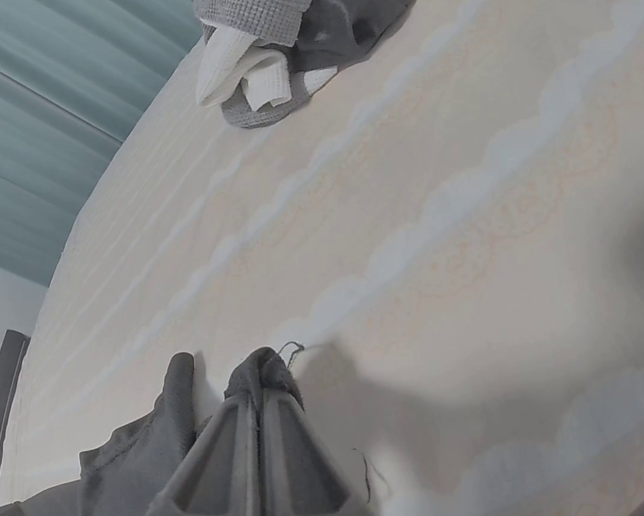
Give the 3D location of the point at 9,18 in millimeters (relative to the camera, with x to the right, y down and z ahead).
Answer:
(-1377, -1119, 688)

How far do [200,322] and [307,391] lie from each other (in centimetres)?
9.2

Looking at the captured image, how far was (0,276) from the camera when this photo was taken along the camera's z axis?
160.4cm

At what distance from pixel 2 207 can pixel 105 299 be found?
211.0cm

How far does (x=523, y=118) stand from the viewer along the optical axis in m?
0.100

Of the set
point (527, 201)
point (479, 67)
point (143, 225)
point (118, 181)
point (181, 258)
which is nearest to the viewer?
point (527, 201)

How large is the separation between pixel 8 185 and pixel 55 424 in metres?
1.952

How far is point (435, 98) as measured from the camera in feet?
0.424

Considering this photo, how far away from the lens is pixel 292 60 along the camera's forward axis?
18.7 cm

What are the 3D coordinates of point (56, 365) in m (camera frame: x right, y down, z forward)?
(-0.443, 0.200, 0.394)

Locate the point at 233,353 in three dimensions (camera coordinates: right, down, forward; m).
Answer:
(-0.043, 0.048, 0.147)

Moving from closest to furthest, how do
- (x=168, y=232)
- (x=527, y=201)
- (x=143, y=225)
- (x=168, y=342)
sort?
1. (x=527, y=201)
2. (x=168, y=342)
3. (x=168, y=232)
4. (x=143, y=225)

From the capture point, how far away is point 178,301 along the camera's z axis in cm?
20.2

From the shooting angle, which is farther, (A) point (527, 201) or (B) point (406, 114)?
(B) point (406, 114)

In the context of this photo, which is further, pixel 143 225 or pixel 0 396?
pixel 0 396

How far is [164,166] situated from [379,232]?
1.184ft

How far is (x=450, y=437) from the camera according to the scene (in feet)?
0.265

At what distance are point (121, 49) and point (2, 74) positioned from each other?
2.286 ft

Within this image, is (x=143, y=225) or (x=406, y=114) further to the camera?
(x=143, y=225)

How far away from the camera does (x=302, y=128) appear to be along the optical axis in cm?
18.9

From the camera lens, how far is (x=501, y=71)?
0.111m

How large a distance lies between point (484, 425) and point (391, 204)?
0.274 feet

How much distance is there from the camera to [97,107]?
3.847 feet
